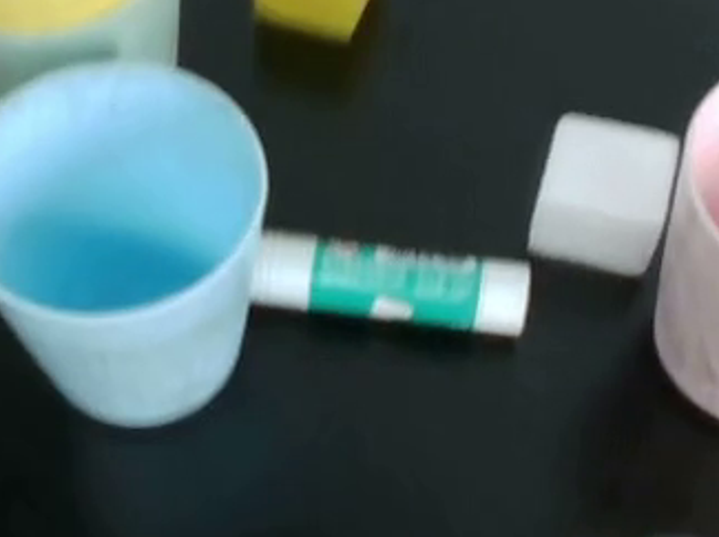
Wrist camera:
(1) From the viewpoint of someone looking out from the camera, is the light blue cup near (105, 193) on their right or left?
(A) right
(B) left
Solution: (B) left
(2) Cutting the print down the middle and keeping only the right piece, would you still have most of the light blue cup?
(A) no
(B) yes
Solution: (A) no
